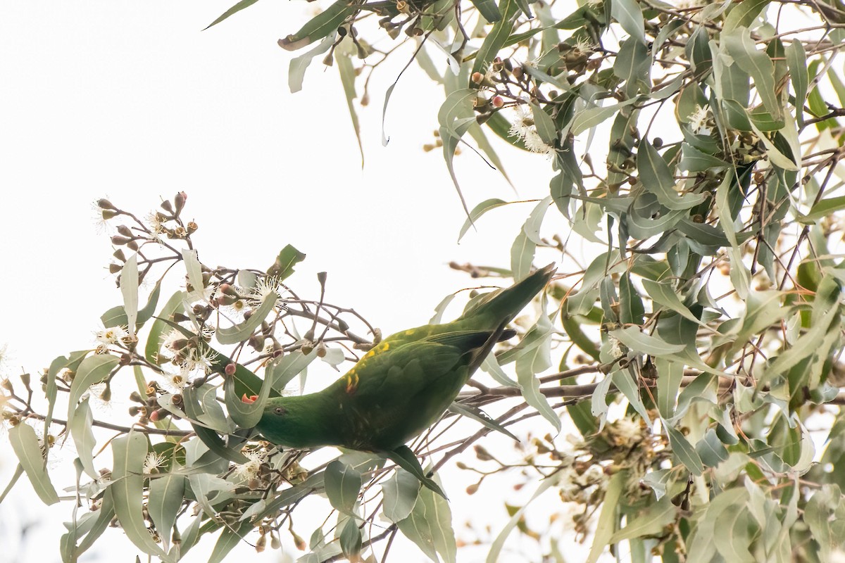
Where along the depth axis is the eucalyptus leaf at pixel (131, 490), counting from the camera?
(1) 278 mm
(2) 757 mm
(3) 458 mm
2
Where along the depth axis is the spot at (94, 402), counting from the camera?
(1) 793 mm
(2) 1181 mm
1
Where along the depth axis is the spot at (207, 413), counting from the camera?
(1) 184 mm
(2) 290 mm
(3) 720 mm
(4) 457 mm
3
Where along the depth axis is the spot at (443, 392), counting from the camera?
(1) 206 mm
(2) 729 mm
(3) 109 mm
(4) 387 mm
2
Where along the depth axis is the spot at (565, 458), counting from the camera?
(1) 99 mm
(2) 426 mm
(3) 206 mm
(4) 883 mm
4
Give an estimate of the distance between the spot at (443, 392) and the eucalyptus leaf at pixel (131, 490).
(1) 116 mm
(2) 390 mm
(3) 213 mm
(4) 714 mm
3
